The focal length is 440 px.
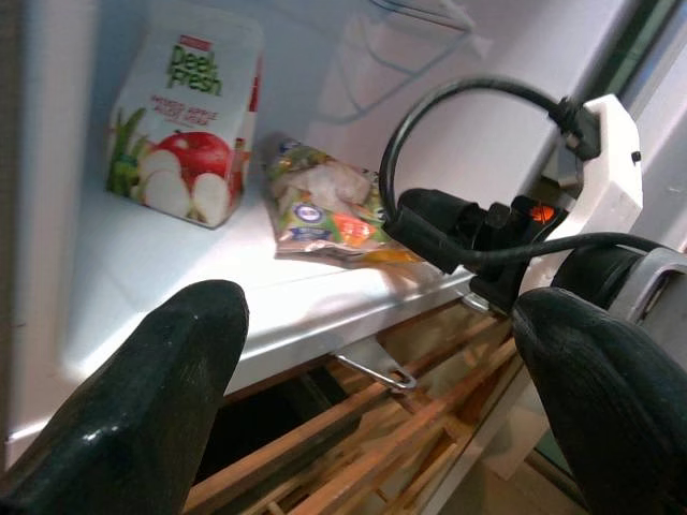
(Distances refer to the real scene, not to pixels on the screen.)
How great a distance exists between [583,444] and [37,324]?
5.20 inches

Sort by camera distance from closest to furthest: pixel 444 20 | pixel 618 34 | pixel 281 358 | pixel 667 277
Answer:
1. pixel 667 277
2. pixel 281 358
3. pixel 618 34
4. pixel 444 20

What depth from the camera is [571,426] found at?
3.05 inches

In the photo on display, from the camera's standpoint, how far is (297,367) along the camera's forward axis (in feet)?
0.78

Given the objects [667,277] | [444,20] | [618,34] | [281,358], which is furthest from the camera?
[444,20]

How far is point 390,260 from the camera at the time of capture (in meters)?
0.31

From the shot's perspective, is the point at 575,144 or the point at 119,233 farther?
the point at 119,233

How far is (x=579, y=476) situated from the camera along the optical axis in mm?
77

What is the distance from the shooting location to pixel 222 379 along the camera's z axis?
8.8cm

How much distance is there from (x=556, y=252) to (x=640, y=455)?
14.3 centimetres

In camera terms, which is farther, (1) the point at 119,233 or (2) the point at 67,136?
(1) the point at 119,233

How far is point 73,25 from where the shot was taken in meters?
0.09

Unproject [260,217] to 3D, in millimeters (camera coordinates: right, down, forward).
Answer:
(-61, -32, 300)

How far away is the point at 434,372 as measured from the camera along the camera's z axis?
31.0cm

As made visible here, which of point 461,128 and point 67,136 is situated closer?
point 67,136

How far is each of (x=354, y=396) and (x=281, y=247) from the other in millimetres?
98

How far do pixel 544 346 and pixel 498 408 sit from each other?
1.667 feet

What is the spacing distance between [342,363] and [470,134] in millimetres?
246

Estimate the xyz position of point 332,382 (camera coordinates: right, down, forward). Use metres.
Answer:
(-0.010, 0.070, 0.260)

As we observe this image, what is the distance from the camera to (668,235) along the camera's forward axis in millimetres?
319

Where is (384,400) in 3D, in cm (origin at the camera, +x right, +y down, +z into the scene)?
(2.2, 8.2, 26.3)

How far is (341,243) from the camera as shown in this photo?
281 mm
